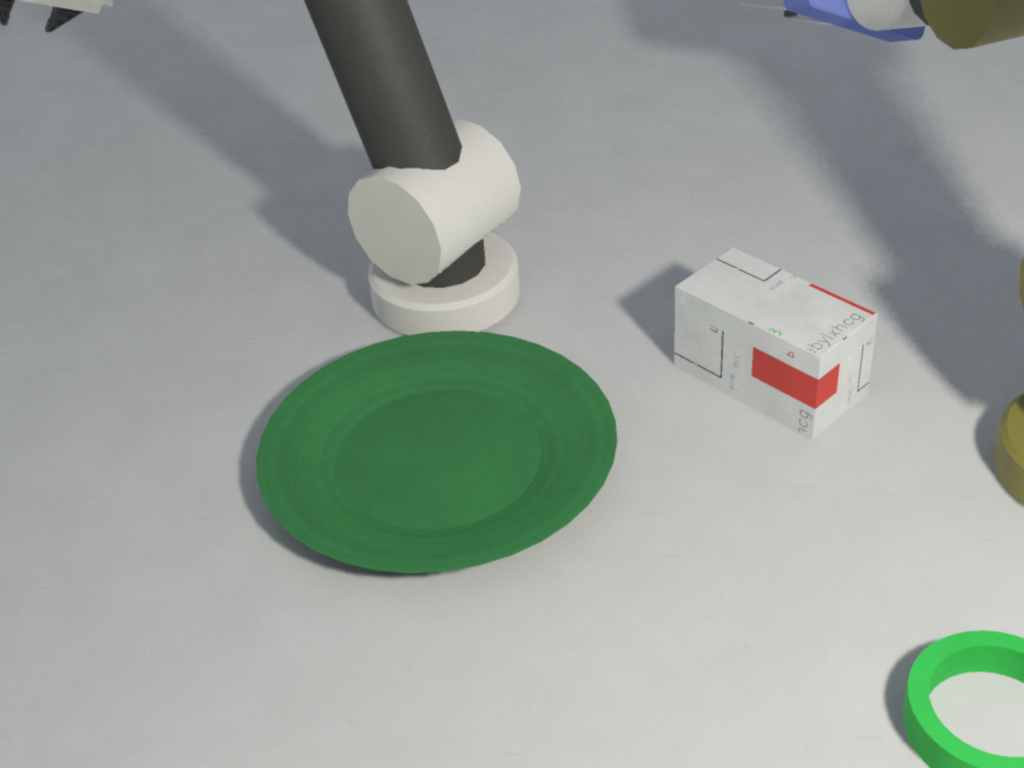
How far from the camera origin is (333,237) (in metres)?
1.213

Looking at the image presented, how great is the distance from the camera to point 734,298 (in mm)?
975

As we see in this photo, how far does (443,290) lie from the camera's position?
1.077 meters

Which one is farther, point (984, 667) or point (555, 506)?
point (555, 506)

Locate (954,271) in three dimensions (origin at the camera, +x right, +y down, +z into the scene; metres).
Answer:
(0.362, -0.092, 1.110)

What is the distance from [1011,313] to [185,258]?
69.7 cm

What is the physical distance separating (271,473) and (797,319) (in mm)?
383

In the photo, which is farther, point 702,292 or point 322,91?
point 322,91

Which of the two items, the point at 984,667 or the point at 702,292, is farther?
the point at 702,292

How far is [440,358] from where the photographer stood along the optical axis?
3.429 feet

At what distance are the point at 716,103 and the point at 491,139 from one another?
38.0 centimetres

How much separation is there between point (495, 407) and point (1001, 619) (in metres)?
0.381

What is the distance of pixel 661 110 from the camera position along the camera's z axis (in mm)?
1355

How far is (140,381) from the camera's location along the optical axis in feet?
3.508

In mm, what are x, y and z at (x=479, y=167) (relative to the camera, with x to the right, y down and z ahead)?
(-25, -167, 1045)

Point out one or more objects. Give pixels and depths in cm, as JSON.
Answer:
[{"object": "plate", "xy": [436, 451], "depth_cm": 97.5}]

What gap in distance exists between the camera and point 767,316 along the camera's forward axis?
955 mm

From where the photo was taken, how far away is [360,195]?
3.414ft
